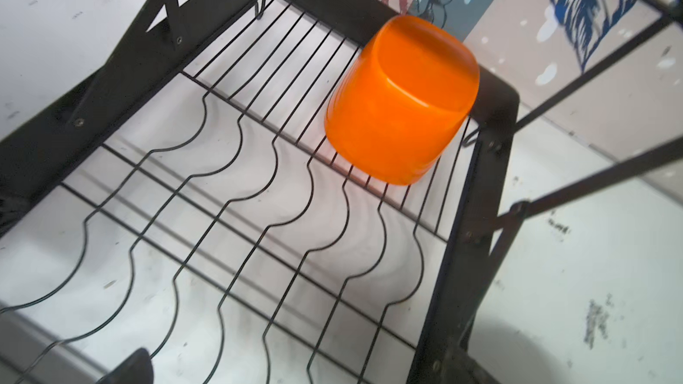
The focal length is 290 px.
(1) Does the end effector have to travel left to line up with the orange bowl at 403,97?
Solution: no
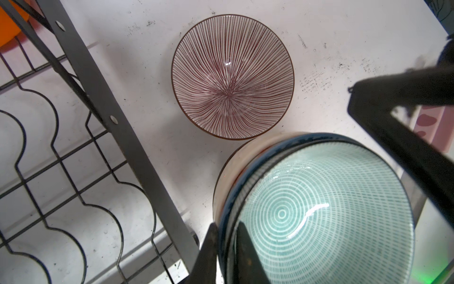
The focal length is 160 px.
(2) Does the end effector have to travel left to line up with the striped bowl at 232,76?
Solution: no
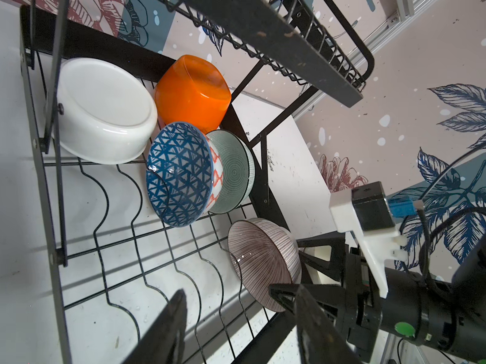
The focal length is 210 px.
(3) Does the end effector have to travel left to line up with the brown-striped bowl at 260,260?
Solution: no
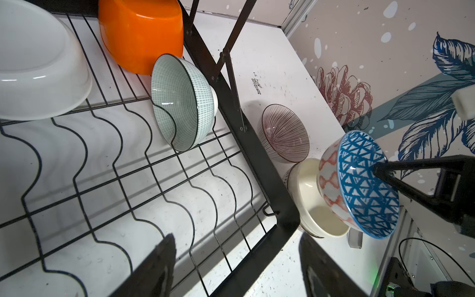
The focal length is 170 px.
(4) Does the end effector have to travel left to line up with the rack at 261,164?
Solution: no
